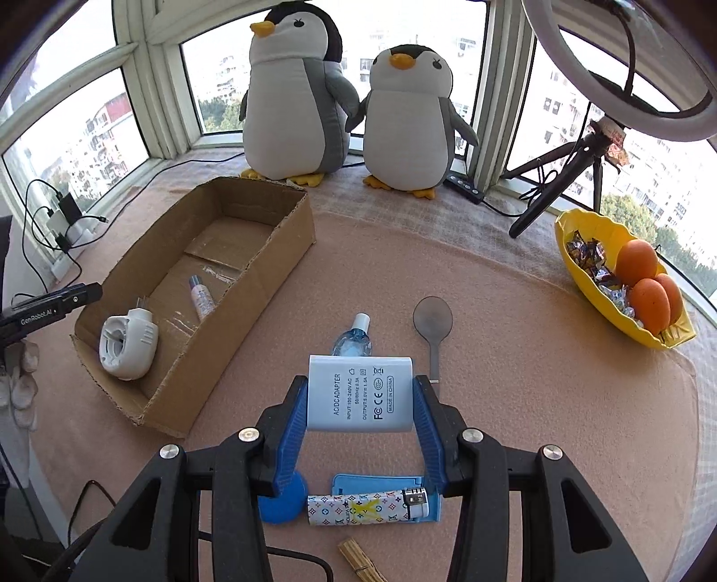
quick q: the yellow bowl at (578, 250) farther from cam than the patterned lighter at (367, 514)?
yes
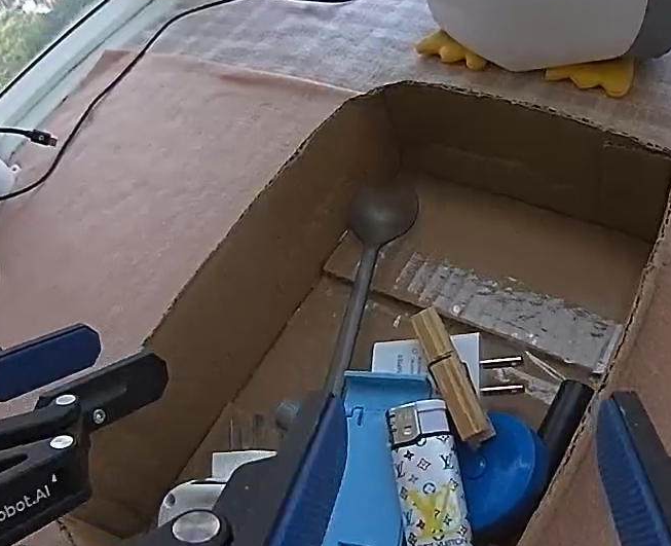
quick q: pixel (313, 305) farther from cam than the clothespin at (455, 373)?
yes
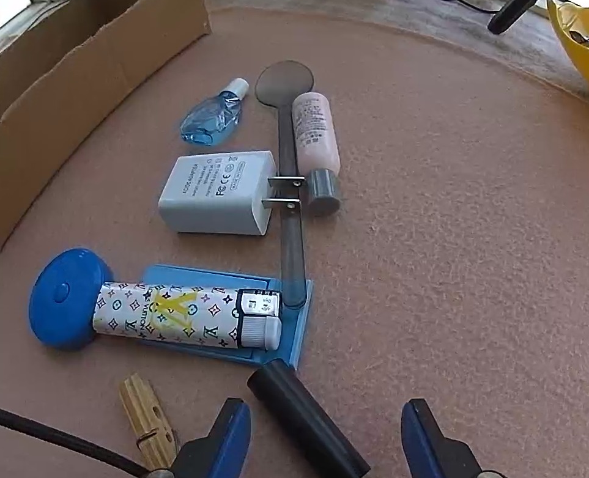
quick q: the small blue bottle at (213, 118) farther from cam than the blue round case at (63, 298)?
yes
